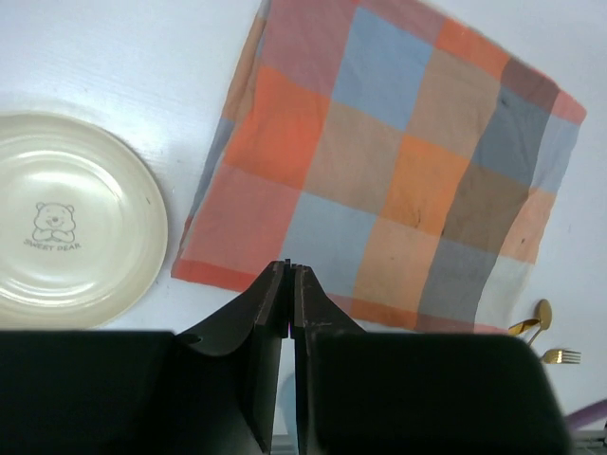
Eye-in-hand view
By how much, and which way, is the cloth @ [391, 152] off to the side of the gripper (centimeters)? -> right 10.6 centimetres
is the plate @ [82, 222] more right than the gripper fingers
Return a boolean. -> false
How much approach distance remains between the fingertips and the cloth @ [391, 152] (centimeters)? -> about 26.5 centimetres
Quick one: depth of the plate @ [82, 222] (centimeters)? -> about 34.7 centimetres
